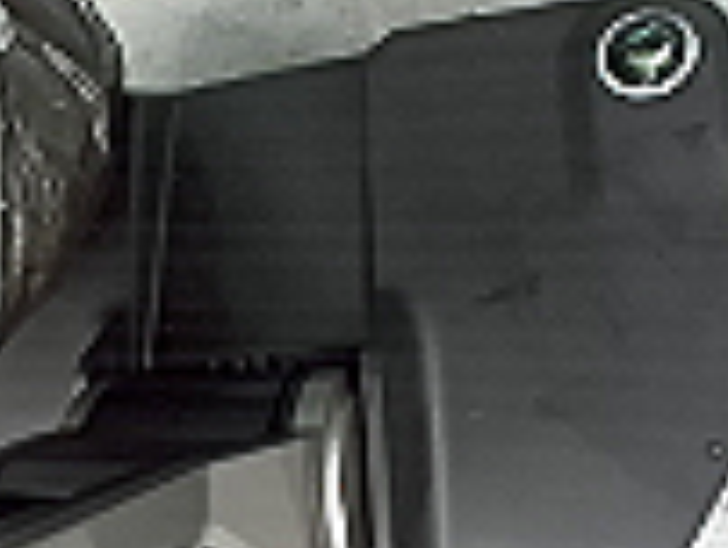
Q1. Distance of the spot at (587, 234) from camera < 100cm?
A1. Yes

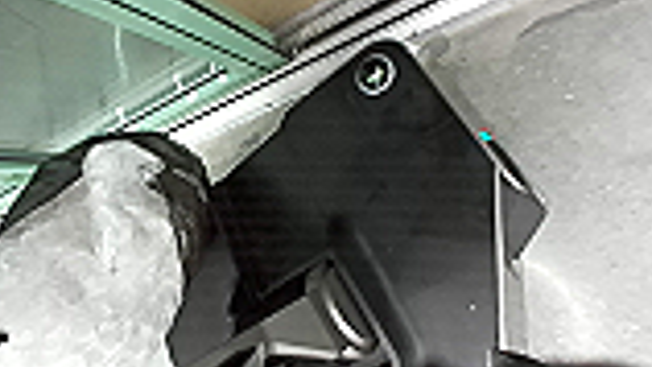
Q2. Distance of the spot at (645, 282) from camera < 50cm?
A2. No

